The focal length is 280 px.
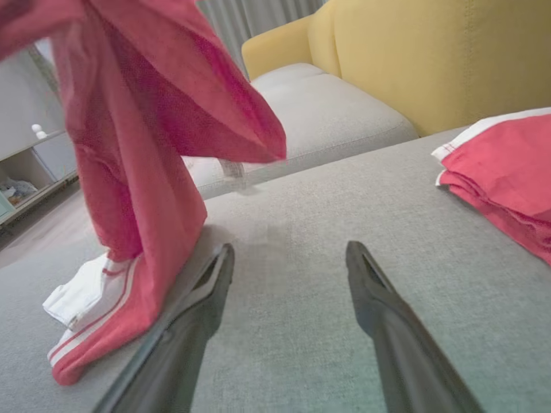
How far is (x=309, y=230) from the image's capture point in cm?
26.4

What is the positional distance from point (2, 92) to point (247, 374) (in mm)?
3554

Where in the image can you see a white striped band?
(90, 310)

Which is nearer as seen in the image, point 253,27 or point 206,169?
point 206,169

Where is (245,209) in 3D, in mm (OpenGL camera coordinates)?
(-37, -4, -348)

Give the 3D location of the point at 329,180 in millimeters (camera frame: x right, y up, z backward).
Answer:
(66, 32, -351)

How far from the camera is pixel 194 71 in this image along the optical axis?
0.18m

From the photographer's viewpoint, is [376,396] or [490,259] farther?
[490,259]

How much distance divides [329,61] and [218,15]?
7.292 ft

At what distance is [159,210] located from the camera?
0.22 meters

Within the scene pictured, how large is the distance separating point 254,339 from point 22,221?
9.852 feet

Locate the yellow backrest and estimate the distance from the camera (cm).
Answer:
(492, 52), 45.2 cm

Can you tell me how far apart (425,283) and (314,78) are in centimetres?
134.0

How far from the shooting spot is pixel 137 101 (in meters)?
0.20

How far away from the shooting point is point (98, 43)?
0.17m

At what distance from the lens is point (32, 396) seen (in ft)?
0.66

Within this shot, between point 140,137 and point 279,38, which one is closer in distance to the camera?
point 140,137

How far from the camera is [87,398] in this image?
184 mm

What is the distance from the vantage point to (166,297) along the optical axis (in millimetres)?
237
